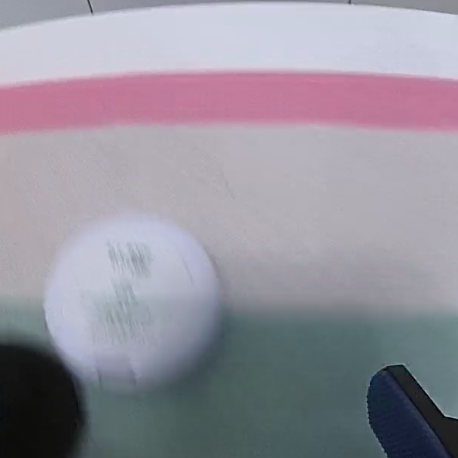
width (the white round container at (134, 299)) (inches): 2.5
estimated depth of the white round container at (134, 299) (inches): 6.0
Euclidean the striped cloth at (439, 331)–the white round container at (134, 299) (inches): 4.3
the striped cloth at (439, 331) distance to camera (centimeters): 14.6
